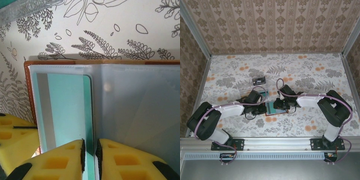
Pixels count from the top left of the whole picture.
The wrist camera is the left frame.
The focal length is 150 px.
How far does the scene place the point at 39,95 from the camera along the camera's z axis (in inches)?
4.69

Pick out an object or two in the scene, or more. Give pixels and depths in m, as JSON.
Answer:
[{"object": "teal card", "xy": [67, 113], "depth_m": 0.102}]

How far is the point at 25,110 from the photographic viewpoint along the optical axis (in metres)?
0.151

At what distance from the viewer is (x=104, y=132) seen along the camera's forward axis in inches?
3.52

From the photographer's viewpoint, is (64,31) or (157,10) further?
(64,31)

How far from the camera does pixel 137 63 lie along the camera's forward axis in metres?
0.074

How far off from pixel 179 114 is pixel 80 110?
5.4cm

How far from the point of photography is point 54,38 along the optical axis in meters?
0.105

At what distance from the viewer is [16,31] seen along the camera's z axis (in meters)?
0.130

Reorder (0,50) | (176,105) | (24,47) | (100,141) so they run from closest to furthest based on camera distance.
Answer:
(176,105) → (100,141) → (24,47) → (0,50)

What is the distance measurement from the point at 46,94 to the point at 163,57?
84 millimetres

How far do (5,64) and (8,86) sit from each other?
2.5cm

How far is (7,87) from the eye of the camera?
0.163 metres

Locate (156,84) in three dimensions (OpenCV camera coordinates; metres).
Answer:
(0.030, -0.003, 0.066)

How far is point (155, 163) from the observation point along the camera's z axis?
2.38 inches

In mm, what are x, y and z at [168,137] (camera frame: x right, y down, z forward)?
(37, 22, 68)

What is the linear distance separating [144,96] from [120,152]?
0.030m

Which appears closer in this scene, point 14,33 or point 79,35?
point 79,35
